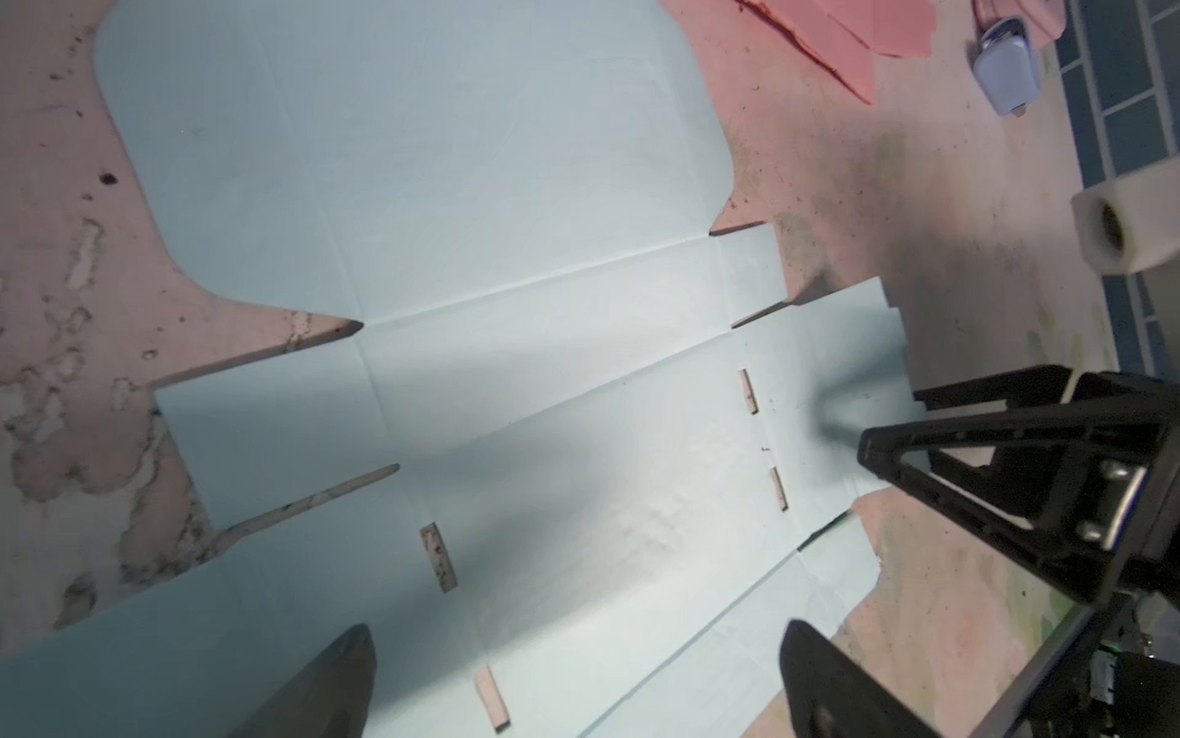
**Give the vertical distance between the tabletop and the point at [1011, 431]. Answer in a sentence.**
Measured up from the tabletop, the point at [1011, 431] is at 7 cm.

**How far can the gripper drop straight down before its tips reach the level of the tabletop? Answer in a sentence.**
The tool tip's height over the tabletop is 5 cm.

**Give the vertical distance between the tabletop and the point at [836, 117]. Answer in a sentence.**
Measured up from the tabletop, the point at [836, 117] is at 0 cm.

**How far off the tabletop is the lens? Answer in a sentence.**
The camera is 14 cm above the tabletop.

